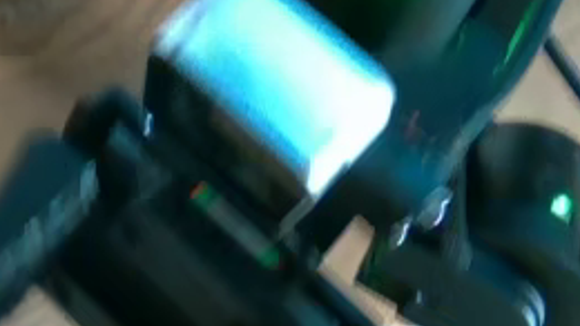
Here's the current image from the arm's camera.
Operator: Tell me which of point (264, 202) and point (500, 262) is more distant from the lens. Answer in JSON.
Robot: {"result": "point (500, 262)"}
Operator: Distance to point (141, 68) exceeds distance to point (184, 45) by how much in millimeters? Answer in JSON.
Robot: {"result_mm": 460}
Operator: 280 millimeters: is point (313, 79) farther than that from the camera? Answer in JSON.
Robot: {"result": false}
